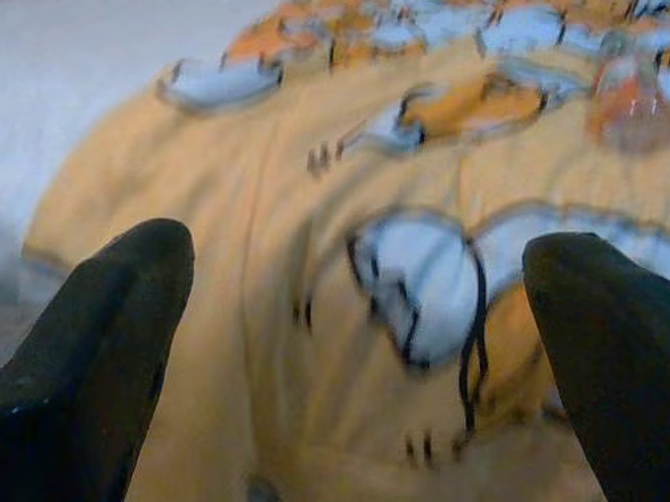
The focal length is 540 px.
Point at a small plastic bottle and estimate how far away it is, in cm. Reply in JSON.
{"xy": [633, 117], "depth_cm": 43.5}
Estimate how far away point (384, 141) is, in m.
0.439
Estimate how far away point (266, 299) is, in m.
0.371
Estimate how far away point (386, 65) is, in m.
0.610
